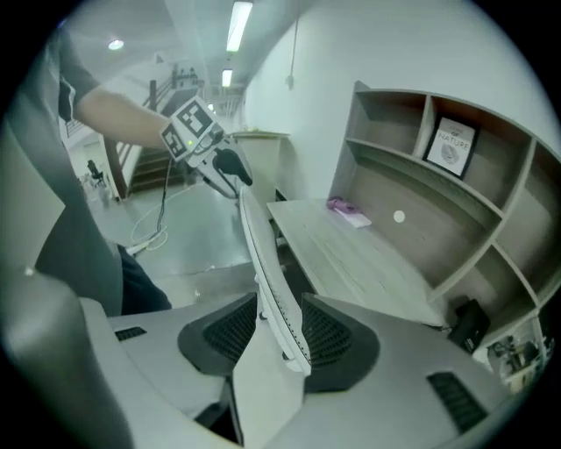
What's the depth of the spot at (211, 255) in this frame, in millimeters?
about 892 mm

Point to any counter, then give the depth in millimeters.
(367, 263), 392 mm

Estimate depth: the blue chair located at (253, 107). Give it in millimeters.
blue chair not visible

